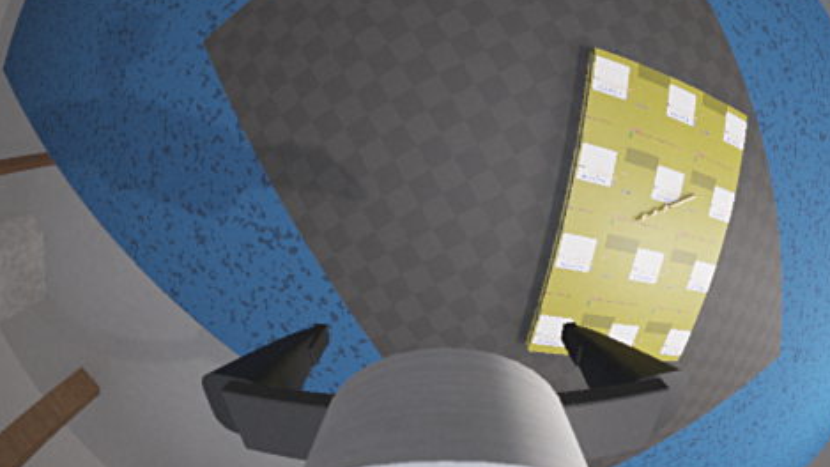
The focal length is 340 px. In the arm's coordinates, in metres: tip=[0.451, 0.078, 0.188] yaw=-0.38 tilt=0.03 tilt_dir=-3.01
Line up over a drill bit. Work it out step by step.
Drill bit: pixel (666, 207)
Spot straight below the gripper: (448, 249)
Offset right in the image ≈ 0.156 m
Offset up in the image ≈ 0.034 m
Image right, in the arm's axes = (cos(yaw), sin(yaw)) = (cos(-0.38), sin(-0.38)) = (0.929, -0.371)
Image up, in the arm's axes = (-sin(yaw), cos(yaw)) = (0.371, 0.929)
Move = offset right * image right + offset up * image up = 0.156 * (0.929, -0.371) + 0.034 * (0.371, 0.929) = (0.158, -0.026) m
Goal = tip + move = (0.451, 0.078) + (0.158, -0.026) = (0.609, 0.052) m
Distance to move = sqrt(0.158^2 + (-0.026)^2) = 0.160 m
Lined up to begin with (within 0.02 m)? 0.160 >= 0.02, so no
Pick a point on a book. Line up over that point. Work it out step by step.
Book: pixel (629, 177)
Spot straight below the gripper: (448, 249)
Offset right in the image ≈ 0.124 m
Offset up in the image ≈ 0.054 m
Image right, in the arm's axes = (cos(yaw), sin(yaw)) = (cos(-0.38), sin(-0.38)) = (0.929, -0.371)
Image up, in the arm's axes = (-sin(yaw), cos(yaw)) = (0.371, 0.929)
Move = offset right * image right + offset up * image up = 0.124 * (0.929, -0.371) + 0.054 * (0.371, 0.929) = (0.135, 0.004) m
Goal = tip + move = (0.451, 0.078) + (0.135, 0.004) = (0.586, 0.082) m
Distance to move = sqrt(0.135^2 + 0.004^2) = 0.135 m
Lined up to begin with (within 0.02 m)? 0.135 >= 0.02, so no
